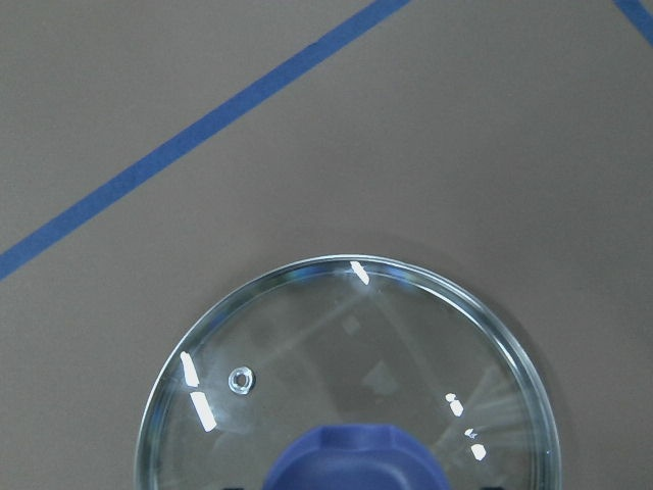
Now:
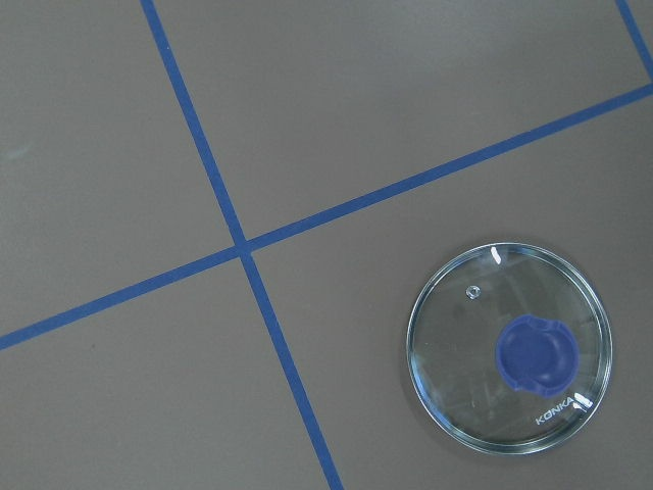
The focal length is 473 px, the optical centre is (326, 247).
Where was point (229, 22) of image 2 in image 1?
out of view
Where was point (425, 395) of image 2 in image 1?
out of view
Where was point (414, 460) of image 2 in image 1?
out of view
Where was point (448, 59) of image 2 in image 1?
out of view
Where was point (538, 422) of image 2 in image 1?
out of view
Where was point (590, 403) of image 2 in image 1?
out of view
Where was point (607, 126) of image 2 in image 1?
[462, 0]
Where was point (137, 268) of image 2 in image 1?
out of view
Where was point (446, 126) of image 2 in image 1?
[166, 73]
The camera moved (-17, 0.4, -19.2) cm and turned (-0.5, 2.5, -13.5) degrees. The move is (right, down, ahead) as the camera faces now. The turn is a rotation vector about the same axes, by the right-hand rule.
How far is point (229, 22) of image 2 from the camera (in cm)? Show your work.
Match in image 1: out of view, so can't triangulate
Estimated depth ≈ 41.2 cm
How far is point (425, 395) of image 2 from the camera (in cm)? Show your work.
Match in image 1: out of view, so can't triangulate
Estimated depth ≈ 39.1 cm
